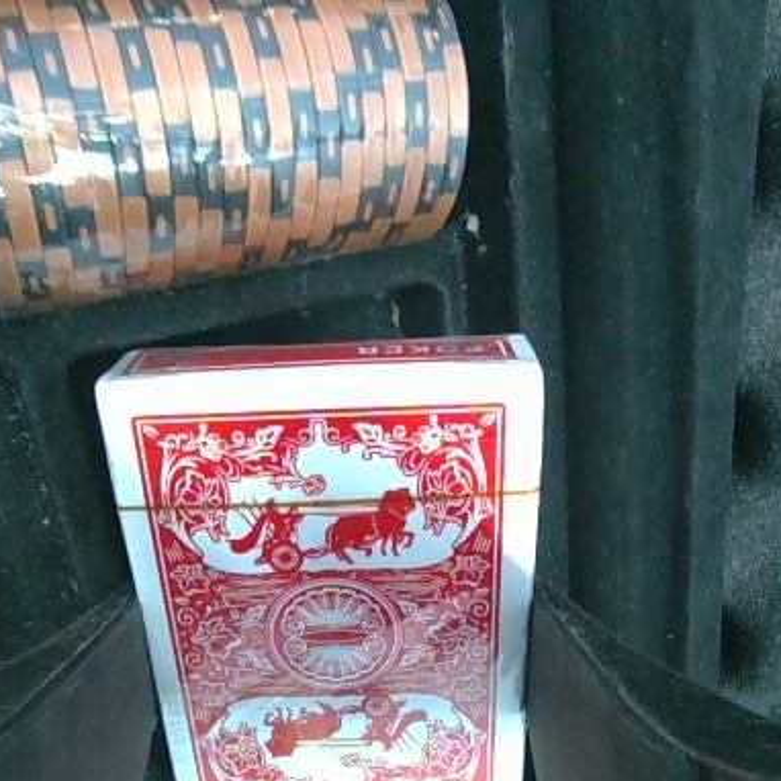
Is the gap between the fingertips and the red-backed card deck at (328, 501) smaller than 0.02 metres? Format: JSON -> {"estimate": false}
